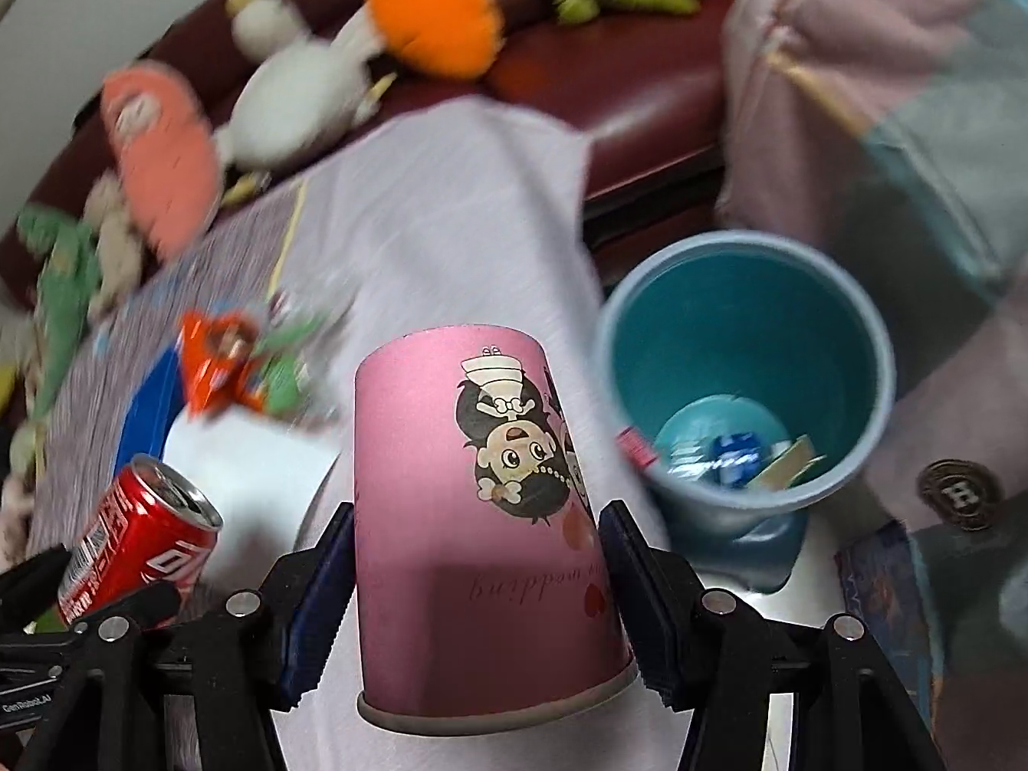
the pink paper cup physical width (cm) = 5.3
the pink paper cup at (487, 613) to the teal trash bin at (729, 333) straight line (cm) = 44.5
